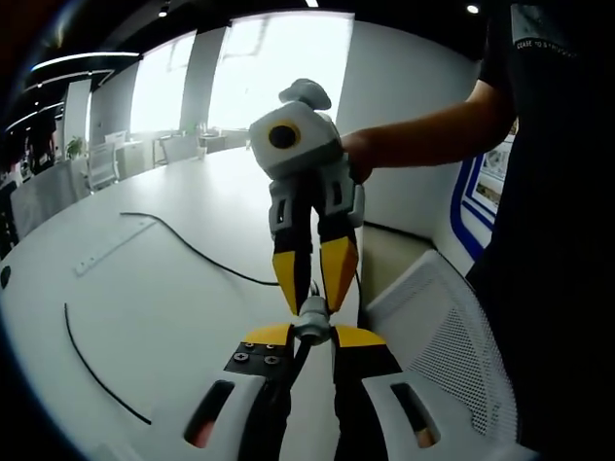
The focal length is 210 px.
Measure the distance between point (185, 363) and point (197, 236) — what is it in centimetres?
32.9

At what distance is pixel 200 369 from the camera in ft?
0.660

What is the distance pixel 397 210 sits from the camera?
2303 millimetres

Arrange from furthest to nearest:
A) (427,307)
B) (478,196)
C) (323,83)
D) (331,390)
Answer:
(323,83) → (478,196) → (427,307) → (331,390)

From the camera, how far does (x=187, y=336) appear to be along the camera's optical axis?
0.238 m

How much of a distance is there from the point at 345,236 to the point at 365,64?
8.248 ft

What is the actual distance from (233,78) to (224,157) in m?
1.903

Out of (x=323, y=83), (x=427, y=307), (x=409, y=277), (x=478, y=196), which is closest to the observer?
(x=427, y=307)

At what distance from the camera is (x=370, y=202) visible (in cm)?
237.7

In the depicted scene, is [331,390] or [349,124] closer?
[331,390]

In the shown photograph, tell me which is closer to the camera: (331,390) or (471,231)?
(331,390)

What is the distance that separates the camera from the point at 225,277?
1.205ft

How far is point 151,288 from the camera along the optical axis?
293mm

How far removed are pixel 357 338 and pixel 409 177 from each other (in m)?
2.386

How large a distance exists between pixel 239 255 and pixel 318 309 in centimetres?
35.1

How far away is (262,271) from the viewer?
404mm

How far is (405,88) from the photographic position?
1.684m

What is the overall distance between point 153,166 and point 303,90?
3.760m

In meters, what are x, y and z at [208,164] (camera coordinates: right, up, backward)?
(-0.618, 0.410, -1.137)

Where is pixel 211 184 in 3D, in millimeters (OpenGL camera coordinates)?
(-418, 202, -814)

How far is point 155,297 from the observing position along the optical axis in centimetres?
28.0

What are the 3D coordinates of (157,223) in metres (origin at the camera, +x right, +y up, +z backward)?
(-0.435, 0.022, -0.481)

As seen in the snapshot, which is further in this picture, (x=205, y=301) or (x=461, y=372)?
(x=205, y=301)
